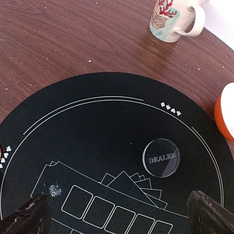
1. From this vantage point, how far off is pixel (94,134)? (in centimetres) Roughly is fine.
25 centimetres
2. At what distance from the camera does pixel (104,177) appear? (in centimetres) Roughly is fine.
23 centimetres
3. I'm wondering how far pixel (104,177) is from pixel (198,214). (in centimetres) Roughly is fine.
17 centimetres
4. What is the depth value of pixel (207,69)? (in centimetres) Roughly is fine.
32 centimetres
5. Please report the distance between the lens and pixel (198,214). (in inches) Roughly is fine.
3 inches
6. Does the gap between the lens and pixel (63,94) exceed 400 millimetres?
nope
